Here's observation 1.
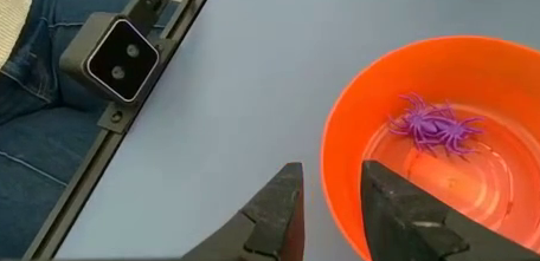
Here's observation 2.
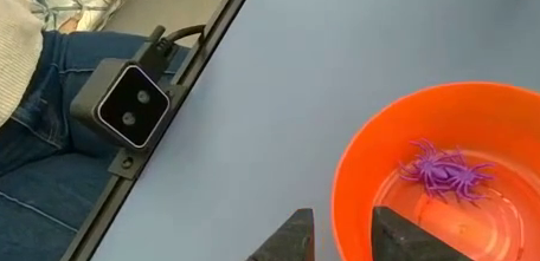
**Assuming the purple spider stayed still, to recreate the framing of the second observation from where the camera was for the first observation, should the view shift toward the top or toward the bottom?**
Toward the top

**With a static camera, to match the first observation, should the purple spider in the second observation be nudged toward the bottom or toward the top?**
Toward the top

